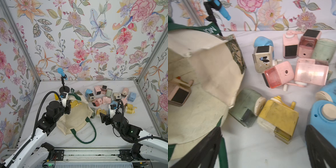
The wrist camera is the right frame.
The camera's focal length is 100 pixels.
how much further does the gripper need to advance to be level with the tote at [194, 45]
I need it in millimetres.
About 120 millimetres along the axis.
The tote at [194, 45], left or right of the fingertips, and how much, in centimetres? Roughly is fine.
From here, 13 centimetres left.
